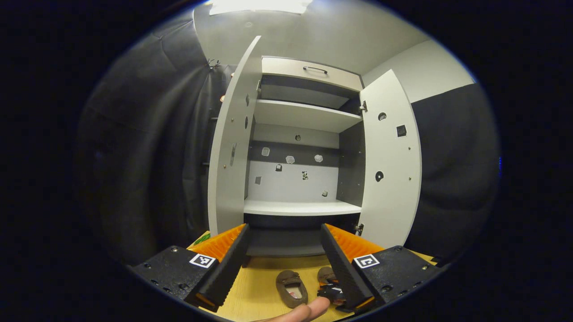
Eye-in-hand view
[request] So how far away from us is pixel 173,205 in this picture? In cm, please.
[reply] 53.9
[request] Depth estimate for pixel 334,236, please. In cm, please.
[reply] 11.0
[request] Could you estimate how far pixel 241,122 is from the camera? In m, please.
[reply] 0.304
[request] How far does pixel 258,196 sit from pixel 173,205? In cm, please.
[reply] 47.1
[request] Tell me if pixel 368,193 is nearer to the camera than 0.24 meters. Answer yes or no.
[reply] No
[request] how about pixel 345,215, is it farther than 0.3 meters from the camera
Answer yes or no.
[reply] Yes
